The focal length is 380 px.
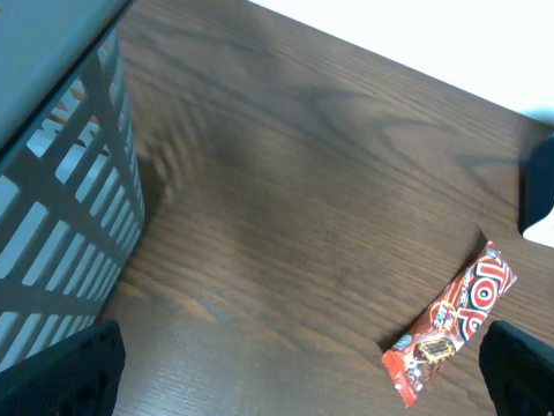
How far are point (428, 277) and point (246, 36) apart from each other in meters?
0.327

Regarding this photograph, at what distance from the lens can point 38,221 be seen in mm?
155

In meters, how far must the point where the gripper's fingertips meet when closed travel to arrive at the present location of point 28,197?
0.110

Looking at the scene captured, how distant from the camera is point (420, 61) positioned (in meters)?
0.438

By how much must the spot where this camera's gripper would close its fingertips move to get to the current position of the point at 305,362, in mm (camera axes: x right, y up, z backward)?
(20, -102, -233)

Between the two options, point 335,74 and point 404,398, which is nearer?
point 404,398

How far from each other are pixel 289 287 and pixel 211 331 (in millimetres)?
77

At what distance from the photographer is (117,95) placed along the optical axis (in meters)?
0.177

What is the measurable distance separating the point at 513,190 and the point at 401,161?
0.471 feet

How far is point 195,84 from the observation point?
0.392 m

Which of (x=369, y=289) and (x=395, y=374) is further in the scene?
(x=369, y=289)

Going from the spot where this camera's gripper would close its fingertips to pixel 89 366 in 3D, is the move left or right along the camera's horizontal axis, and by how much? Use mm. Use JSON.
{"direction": "left", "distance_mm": 46}

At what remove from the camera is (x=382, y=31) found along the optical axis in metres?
0.418

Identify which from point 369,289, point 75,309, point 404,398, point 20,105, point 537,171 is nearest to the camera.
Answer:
point 20,105

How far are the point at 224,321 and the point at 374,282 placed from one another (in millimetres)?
146

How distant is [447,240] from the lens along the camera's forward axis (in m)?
0.386

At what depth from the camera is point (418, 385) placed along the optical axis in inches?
12.54

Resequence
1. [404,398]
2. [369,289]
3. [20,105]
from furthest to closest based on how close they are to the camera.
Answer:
[369,289], [404,398], [20,105]

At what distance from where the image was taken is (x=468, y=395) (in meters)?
0.343

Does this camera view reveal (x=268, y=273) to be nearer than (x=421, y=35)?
Yes

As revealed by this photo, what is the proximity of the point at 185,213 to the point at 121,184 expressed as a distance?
4.50 inches

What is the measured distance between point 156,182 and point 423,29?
0.323 m

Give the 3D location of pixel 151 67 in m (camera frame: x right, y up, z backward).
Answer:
(-0.127, 0.143, -0.390)

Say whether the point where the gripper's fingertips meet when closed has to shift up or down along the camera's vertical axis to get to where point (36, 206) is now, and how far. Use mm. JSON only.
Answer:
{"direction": "up", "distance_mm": 35}

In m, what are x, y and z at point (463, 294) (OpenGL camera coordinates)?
(0.180, -0.083, -0.350)

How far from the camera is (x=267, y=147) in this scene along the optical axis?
1.262 feet

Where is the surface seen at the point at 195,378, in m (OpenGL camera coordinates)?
(-0.066, -0.140, -0.311)
